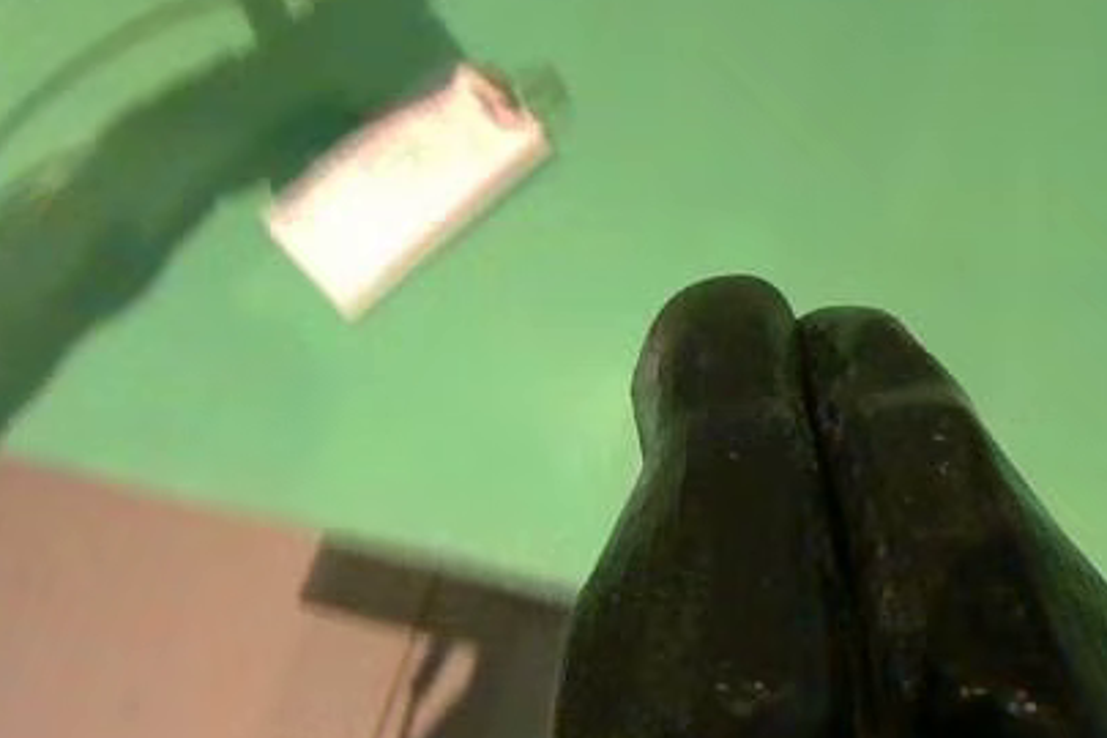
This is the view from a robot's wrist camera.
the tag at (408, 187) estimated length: 9.6 centimetres
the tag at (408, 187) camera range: 32.9 centimetres
